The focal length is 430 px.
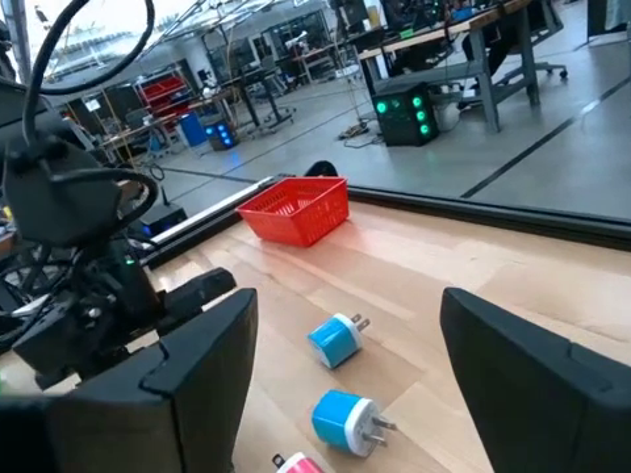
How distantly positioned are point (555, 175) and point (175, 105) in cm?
400.2

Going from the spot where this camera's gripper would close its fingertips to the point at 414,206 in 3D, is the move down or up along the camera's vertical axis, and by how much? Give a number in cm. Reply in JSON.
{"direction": "up", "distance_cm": 5.7}

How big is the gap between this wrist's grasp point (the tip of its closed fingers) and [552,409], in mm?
52

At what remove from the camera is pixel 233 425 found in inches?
3.39

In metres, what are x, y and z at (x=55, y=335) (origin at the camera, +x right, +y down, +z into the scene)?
(-0.169, 0.065, 0.277)

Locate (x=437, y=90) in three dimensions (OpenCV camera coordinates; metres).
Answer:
(1.005, -1.213, 3.516)

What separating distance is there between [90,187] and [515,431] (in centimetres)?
27.2

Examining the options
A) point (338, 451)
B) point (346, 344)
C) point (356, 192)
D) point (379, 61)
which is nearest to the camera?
point (338, 451)

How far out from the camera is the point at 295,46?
4.813m

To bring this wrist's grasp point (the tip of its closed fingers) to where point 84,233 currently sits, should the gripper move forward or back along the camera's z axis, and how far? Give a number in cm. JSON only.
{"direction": "forward", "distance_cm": 16.0}

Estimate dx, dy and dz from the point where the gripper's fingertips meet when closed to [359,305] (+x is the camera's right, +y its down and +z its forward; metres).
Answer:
(0.032, 0.049, 0.309)

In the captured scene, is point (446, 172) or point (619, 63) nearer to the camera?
point (446, 172)

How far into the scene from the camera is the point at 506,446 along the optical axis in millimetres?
78

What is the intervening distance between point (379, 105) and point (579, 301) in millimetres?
3412

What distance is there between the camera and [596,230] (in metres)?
0.374

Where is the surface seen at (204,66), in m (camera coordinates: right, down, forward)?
(-1.241, -1.903, 4.742)

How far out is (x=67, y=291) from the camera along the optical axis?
280mm

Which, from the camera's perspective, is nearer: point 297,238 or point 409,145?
point 297,238

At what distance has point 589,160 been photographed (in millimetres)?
2268

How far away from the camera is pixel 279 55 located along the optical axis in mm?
4857

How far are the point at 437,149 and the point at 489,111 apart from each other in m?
0.458

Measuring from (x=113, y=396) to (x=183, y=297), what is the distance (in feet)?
0.883

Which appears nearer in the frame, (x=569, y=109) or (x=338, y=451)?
(x=338, y=451)

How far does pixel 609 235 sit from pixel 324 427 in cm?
29.3

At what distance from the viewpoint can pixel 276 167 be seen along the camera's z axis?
156.05 inches

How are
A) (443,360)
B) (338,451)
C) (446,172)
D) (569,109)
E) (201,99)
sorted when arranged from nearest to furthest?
1. (338,451)
2. (443,360)
3. (446,172)
4. (569,109)
5. (201,99)

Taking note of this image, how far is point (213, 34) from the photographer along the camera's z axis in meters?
4.657
